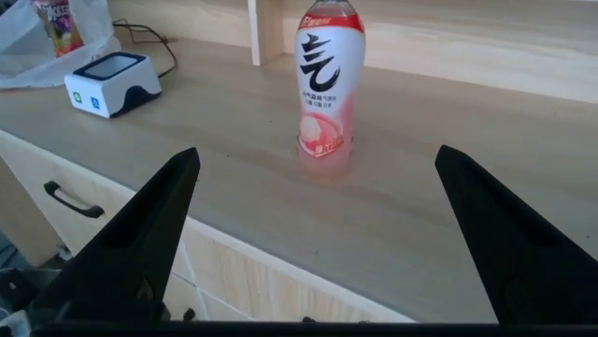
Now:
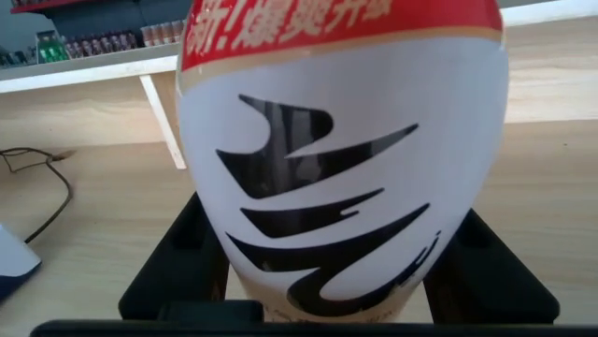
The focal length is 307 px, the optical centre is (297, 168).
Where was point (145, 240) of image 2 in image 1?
[225, 97]
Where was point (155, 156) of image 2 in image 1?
[238, 55]
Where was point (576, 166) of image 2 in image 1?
[544, 126]
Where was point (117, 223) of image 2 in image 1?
[208, 85]
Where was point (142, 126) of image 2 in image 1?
[232, 30]
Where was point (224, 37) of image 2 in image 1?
out of view
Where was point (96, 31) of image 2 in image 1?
out of view
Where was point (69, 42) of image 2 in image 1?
out of view
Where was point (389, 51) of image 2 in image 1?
out of view
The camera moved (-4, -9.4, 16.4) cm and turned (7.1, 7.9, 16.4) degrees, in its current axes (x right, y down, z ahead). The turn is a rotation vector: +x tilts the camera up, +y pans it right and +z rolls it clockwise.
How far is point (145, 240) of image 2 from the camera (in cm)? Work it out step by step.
Match in image 1: (225, 97)
Lens distortion: small
Without the rotation = (225, 97) rotated by (-7.1, -7.9, -16.4) degrees = (168, 163)
Disparity in y = 163 - 240 = -77 px
Pixels from centre = 163 - 168 = -5 px
Depth = (focal length * move down - pixels from centre * move ahead) / disparity = (307 * (-9.4) - (-5) * 16.4) / (-77) = (-2885.8 - (-82)) / (-77) = -2803.8 / (-77) = 36.4 cm
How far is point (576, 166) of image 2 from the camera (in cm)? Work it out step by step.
Match in image 1: (544, 126)
Lens distortion: small
Without the rotation = (544, 126) rotated by (-7.1, -7.9, -16.4) degrees = (463, 111)
Disparity in x = 463 - 576 = -113 px
Pixels from centre = 463 - 297 = 166 px
Depth = (focal length * move right - pixels from centre * move ahead) / disparity = (307 * (-4) - 166 * 16.4) / (-113) = (-1228 - 2722.4) / (-113) = -3950.4 / (-113) = 35.0 cm
